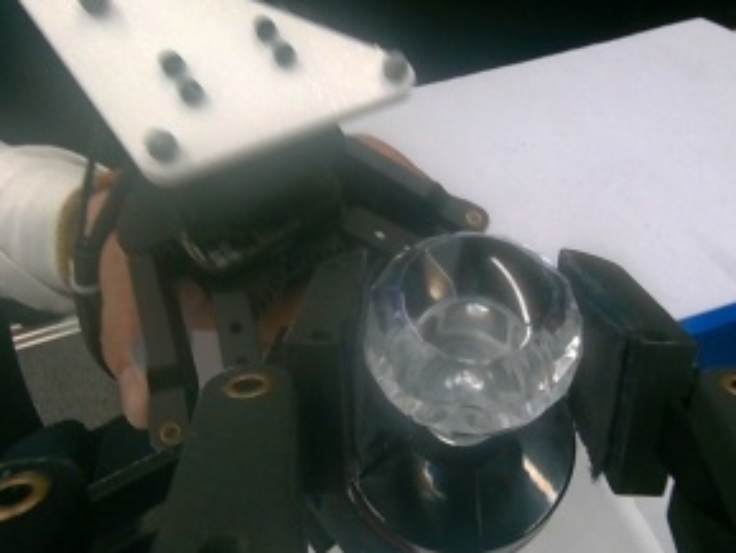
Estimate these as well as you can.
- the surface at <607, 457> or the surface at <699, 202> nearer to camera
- The surface at <607, 457>.
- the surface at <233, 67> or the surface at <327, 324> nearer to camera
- The surface at <327, 324>.
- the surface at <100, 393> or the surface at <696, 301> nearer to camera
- The surface at <696, 301>.
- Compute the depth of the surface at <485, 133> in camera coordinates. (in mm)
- 406 millimetres.
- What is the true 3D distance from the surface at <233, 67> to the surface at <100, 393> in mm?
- 1195 millimetres.
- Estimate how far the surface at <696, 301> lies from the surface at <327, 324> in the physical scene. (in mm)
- 253 millimetres.
